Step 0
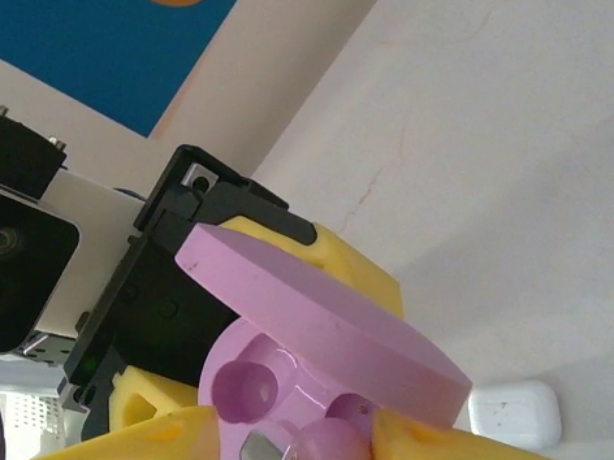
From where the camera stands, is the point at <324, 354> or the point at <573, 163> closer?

point at <324, 354>

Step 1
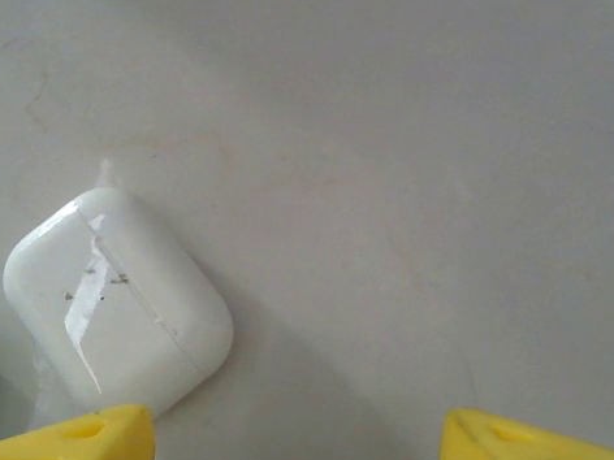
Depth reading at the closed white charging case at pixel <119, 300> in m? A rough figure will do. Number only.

0.13

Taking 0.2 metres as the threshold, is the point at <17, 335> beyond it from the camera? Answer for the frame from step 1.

No.

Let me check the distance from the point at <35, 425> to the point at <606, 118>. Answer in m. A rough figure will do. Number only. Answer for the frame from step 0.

0.82

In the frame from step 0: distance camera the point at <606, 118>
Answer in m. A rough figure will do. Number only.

0.40

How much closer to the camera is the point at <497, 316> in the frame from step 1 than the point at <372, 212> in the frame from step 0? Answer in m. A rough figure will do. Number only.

0.38

